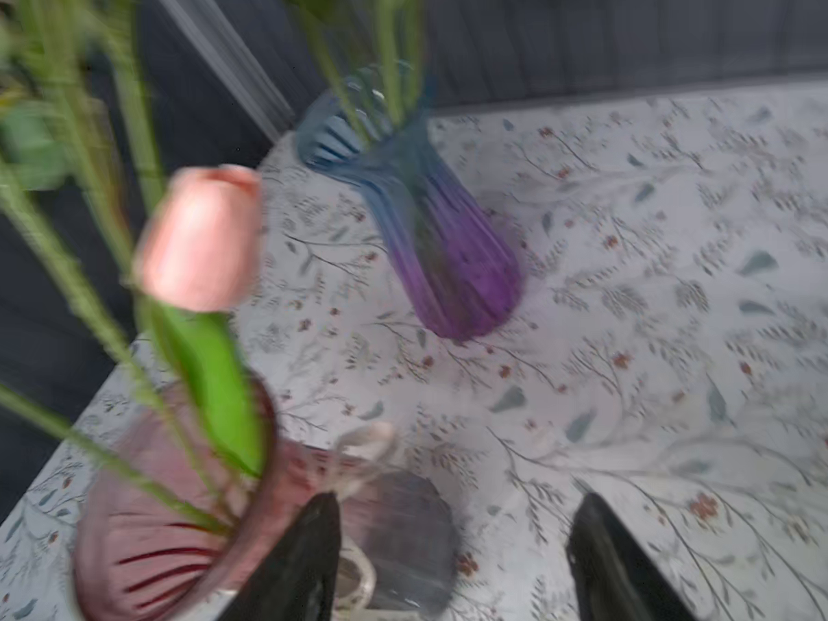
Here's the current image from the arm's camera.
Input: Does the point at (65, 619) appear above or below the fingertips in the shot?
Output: below
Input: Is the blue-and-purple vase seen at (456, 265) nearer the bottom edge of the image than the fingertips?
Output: no
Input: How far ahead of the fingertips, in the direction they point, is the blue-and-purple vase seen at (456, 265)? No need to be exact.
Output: 10 inches
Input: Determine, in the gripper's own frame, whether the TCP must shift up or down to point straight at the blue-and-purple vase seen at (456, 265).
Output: down
